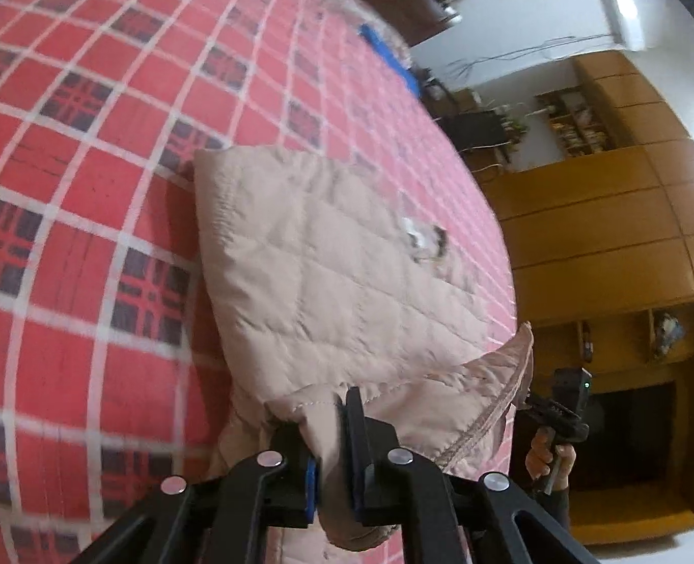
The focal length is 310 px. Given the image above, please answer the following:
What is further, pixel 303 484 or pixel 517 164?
pixel 517 164

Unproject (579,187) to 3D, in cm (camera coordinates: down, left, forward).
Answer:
(-66.3, -151.3, 157.6)

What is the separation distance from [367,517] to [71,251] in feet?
0.54

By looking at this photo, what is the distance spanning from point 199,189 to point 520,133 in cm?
339.4

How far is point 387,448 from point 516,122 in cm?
349.9

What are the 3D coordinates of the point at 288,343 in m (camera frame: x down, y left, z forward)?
(0.033, 0.031, 0.165)

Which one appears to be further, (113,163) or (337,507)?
(113,163)

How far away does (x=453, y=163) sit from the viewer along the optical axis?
665 millimetres

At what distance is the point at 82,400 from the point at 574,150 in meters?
3.13

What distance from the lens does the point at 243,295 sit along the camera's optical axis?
151 millimetres

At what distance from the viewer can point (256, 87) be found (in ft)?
0.75

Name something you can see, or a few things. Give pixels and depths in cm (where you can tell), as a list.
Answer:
- red plaid cover [52, 200]
- beige quilted jacket [322, 276]: 20.0 cm

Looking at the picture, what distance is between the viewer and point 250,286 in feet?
0.51

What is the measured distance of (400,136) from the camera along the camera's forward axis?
441 mm

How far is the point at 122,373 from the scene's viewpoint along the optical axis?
11.9 cm

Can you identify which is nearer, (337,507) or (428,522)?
(428,522)

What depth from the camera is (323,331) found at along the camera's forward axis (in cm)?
19.0

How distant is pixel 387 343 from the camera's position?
248 mm
